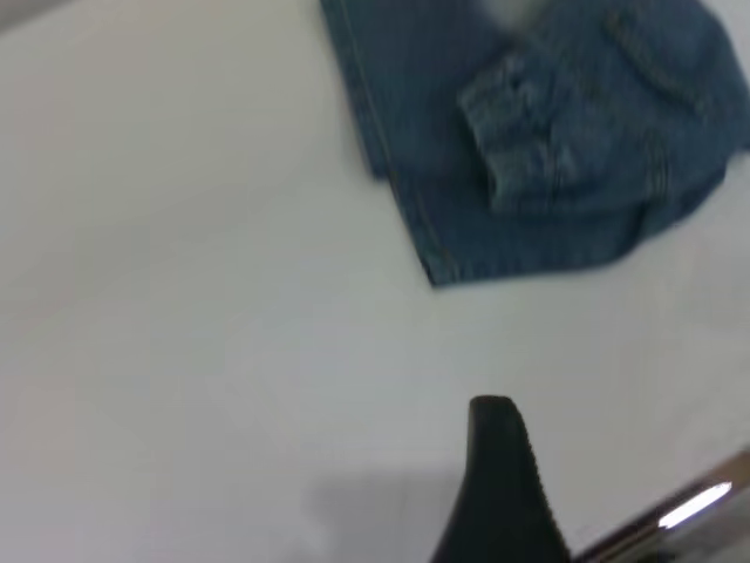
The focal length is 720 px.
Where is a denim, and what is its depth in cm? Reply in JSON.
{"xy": [540, 151], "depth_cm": 49.9}
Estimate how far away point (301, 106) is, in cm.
57.1
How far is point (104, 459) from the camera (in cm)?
50.2
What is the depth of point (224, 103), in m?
0.571
